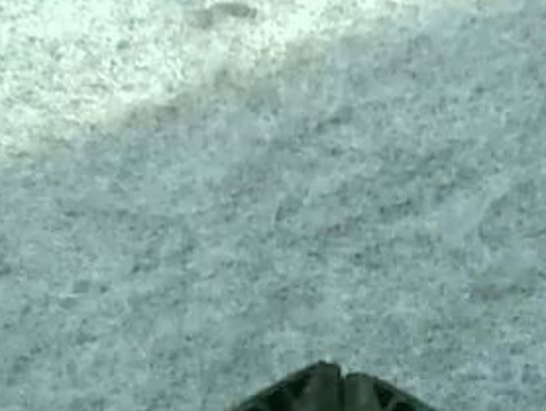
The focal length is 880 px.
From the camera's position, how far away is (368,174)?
0.568ft

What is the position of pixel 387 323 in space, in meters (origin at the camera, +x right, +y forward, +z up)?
(0.021, 0.164, -0.022)

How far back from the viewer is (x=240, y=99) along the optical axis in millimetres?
184

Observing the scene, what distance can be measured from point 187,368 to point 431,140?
0.064 meters

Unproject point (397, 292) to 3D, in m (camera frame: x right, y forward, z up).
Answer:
(0.023, 0.165, -0.016)

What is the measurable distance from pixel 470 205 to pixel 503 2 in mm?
43

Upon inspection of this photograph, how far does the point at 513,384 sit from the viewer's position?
155 mm

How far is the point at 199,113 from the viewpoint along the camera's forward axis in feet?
0.608

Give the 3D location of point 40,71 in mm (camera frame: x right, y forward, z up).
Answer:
(-48, 197, 28)

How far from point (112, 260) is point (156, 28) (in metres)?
0.050

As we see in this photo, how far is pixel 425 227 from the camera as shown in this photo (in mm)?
167

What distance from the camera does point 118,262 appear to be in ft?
0.593

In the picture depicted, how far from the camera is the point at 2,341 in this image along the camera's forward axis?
18.2cm

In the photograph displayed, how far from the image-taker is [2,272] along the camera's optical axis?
0.186 meters

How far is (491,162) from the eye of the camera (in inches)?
6.60

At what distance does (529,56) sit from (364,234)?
0.049 metres

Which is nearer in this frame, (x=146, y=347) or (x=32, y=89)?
(x=146, y=347)

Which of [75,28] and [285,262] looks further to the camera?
[75,28]

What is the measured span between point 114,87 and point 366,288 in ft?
0.225
